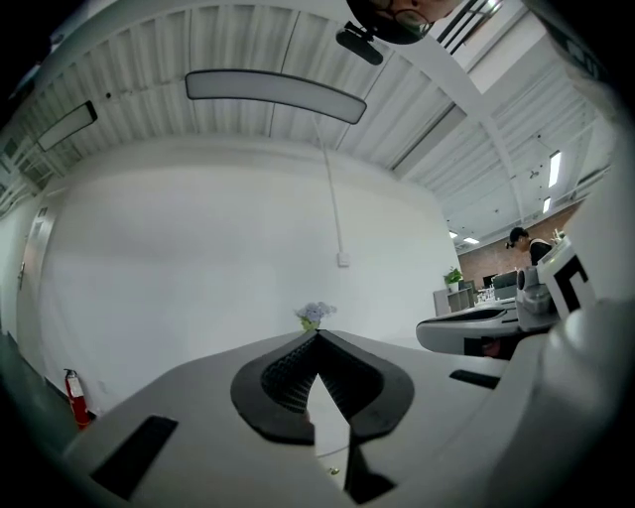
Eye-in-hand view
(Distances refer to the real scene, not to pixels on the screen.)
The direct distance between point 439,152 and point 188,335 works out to 266.0 centimeters.
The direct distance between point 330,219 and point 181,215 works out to 106.2 centimeters.
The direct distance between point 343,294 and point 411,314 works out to 67.8 centimeters.
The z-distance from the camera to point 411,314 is 110.4 centimeters.
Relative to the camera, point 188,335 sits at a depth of 58.5 centimeters.
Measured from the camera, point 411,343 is 100.8 centimeters away.
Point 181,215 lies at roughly 76.0 centimeters from the camera.
